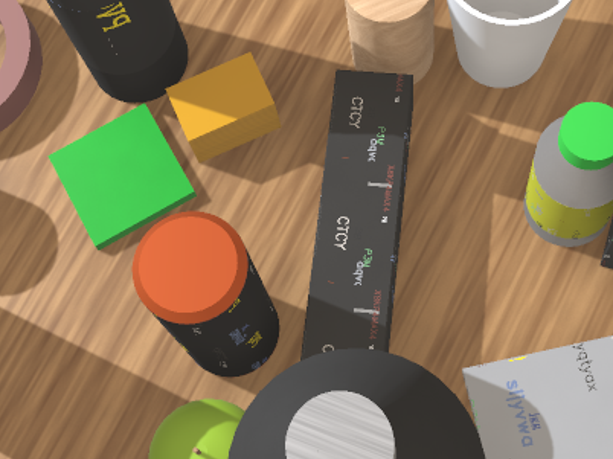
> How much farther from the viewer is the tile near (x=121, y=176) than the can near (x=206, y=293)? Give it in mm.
158mm
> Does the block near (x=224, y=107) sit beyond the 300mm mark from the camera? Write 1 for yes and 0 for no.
1
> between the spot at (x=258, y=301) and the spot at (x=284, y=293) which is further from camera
the spot at (x=284, y=293)
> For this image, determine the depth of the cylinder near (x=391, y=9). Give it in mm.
619mm
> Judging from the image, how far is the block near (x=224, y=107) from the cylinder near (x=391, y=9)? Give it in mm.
111mm
